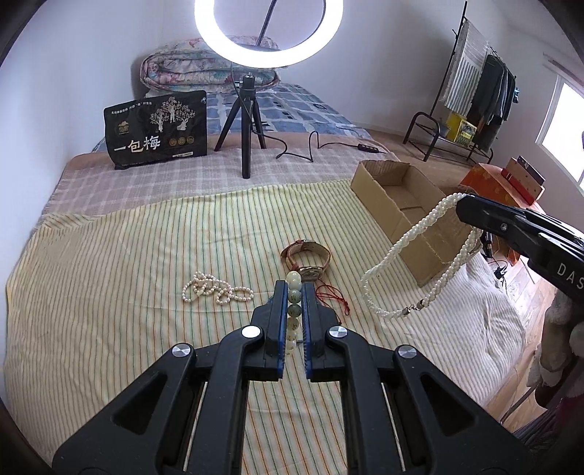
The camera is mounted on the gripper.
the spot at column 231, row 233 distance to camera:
314 millimetres
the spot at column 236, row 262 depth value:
282 millimetres
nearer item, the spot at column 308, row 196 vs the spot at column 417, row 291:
the spot at column 417, row 291
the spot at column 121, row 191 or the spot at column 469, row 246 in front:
the spot at column 469, row 246
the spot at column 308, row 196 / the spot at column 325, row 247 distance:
132 millimetres
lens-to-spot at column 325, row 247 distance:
303 millimetres
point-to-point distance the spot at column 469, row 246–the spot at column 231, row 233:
286 millimetres
